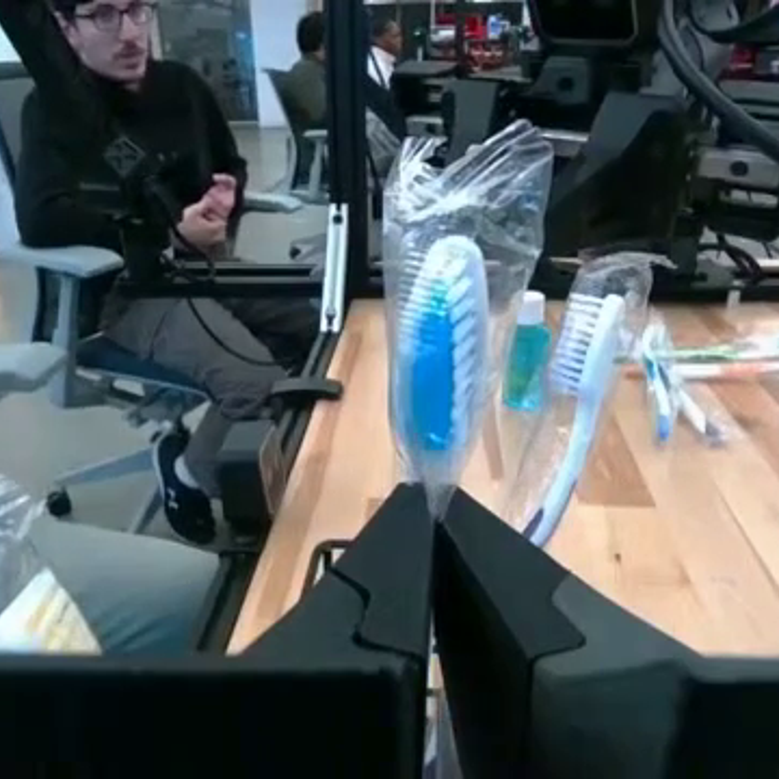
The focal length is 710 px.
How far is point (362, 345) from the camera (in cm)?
68.5
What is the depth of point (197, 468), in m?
1.600
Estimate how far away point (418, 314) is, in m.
0.104
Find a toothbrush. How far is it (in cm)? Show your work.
Location: (589, 336)
Opposite edges: (555, 529), (595, 296)
Apparent span = √((595 − 555)² + (529 − 296)²) = 236 px
True span ≈ 7.0 cm
Distance from the camera = focal length × true span ÷ apparent span = 710 × 7.0 ÷ 236 = 21.1 cm
